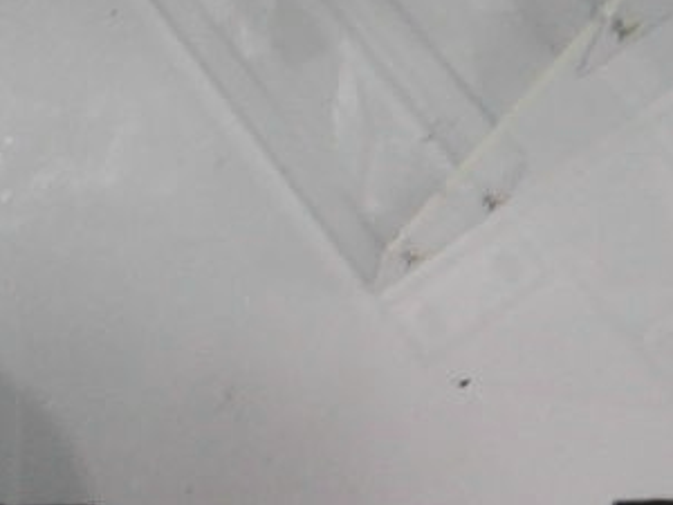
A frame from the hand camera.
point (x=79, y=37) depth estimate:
36.6 cm.
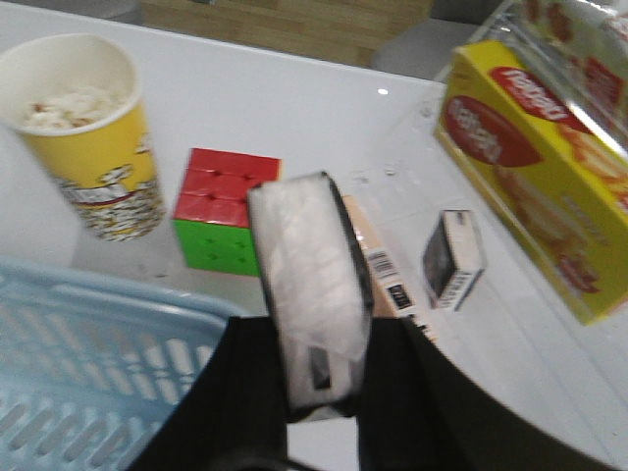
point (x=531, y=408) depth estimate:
44.5 cm.
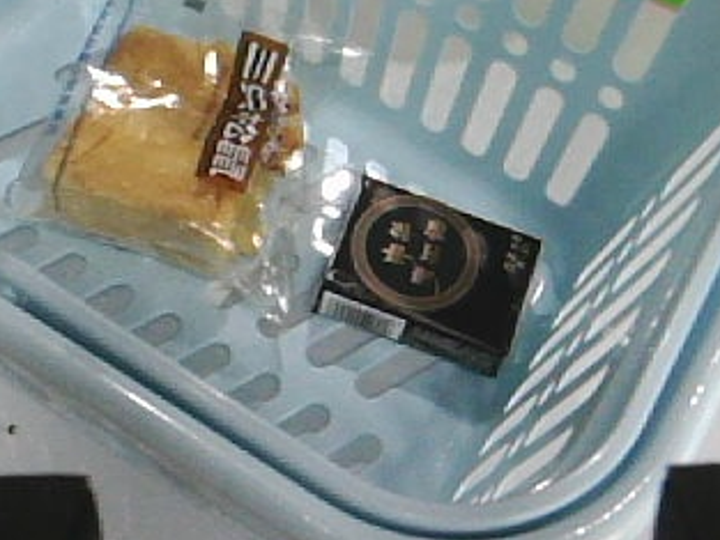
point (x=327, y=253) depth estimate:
44.2 cm.
